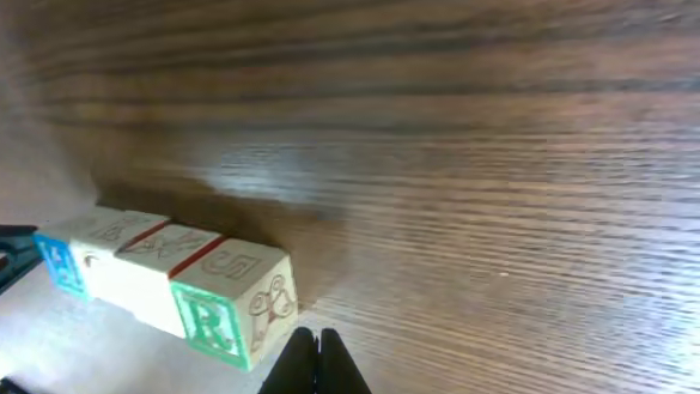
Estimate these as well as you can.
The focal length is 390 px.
(1) Which way is the faintly marked block at (147, 261) from the gripper, left or right? Answer in a sentence.
Solution: Horizontally, the faintly marked block at (147, 261) is offset from the gripper to the left.
(2) How far would my fingertips travel in a straight line to get to the cube at (233, 289)? Report lengths in millimeters. Answer in a sentence.
Solution: From the end effector fingertips to the cube at (233, 289) it is 37 mm.
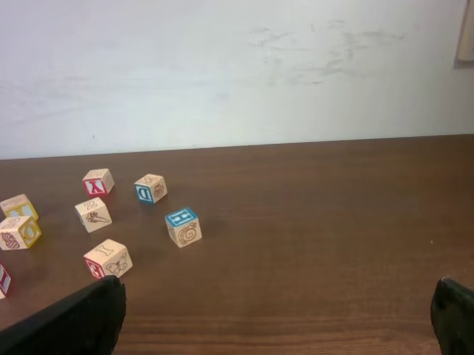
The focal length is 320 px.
(3) Which way is the pale block at (94, 213) from the gripper, left or right? Answer in a sentence.
Solution: Horizontally, the pale block at (94, 213) is offset from the gripper to the left.
(4) How far would my fingertips travel in a straight line to get to the faintly marked block at (182, 221)? Report lengths in millimeters. Answer in a sentence.
Solution: From the end effector fingertips to the faintly marked block at (182, 221) it is 295 mm.
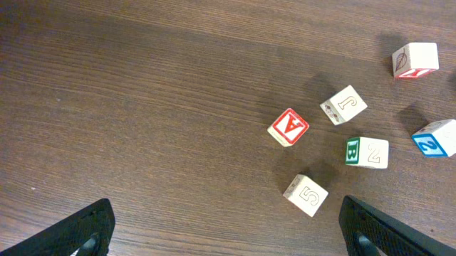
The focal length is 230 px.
(5) Which way is the faintly marked block at (304, 193) from the gripper, left or right? Answer in a sentence.
Solution: Horizontally, the faintly marked block at (304, 193) is offset from the gripper to the right.
(6) How far would my fingertips travel in a straight line to get to the cube at (415, 57)? Report lengths in millimeters. Answer in a sentence.
Solution: From the end effector fingertips to the cube at (415, 57) it is 290 mm.
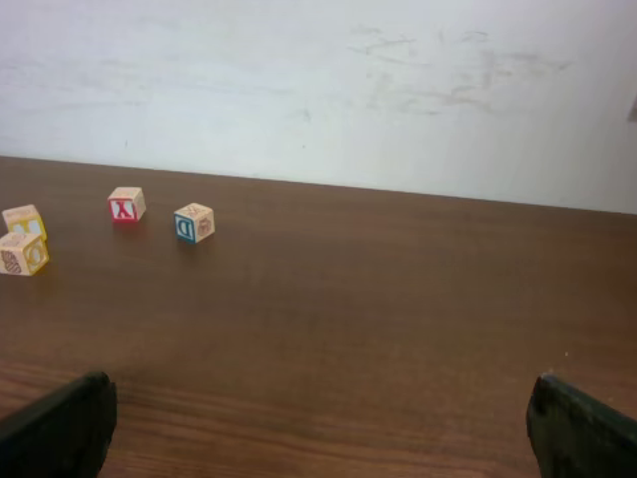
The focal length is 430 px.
(7) Which way is the faintly marked block at (21, 256) from the gripper, left or right? Answer in a sentence.
Solution: Horizontally, the faintly marked block at (21, 256) is offset from the gripper to the left.
